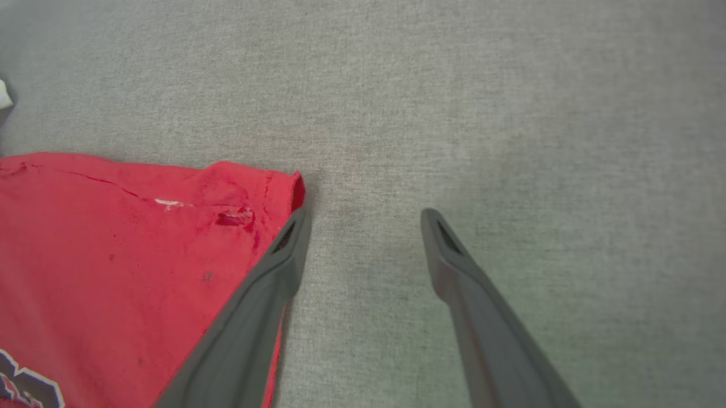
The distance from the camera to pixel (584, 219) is 0.113 metres.
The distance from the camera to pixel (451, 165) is 0.127 metres.
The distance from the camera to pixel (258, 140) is 0.150 metres.
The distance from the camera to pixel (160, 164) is 0.162 metres.
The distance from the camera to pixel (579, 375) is 0.105 metres.
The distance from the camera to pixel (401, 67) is 0.141 metres.
